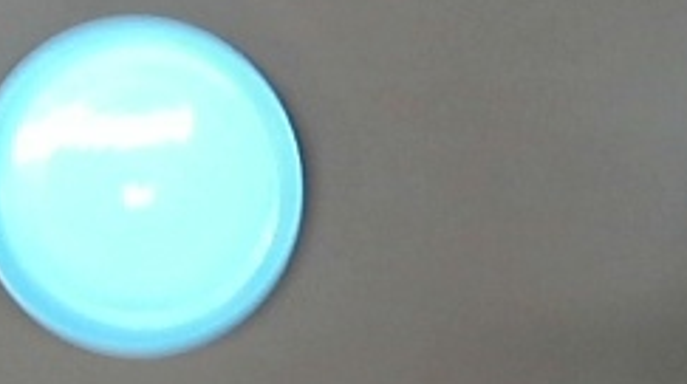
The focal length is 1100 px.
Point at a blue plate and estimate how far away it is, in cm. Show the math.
Position in the image: (137, 170)
Opposite edges: (137, 18), (137, 354)
Size in pixels = 354 - 18 = 336 px
Actual size ~ 18.9 cm
Depth = focal length * actual size / size in pixels = 1100 * 18.9 / 336 = 61.9 cm
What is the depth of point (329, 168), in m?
0.63
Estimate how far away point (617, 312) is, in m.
0.63
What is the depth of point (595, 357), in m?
0.63
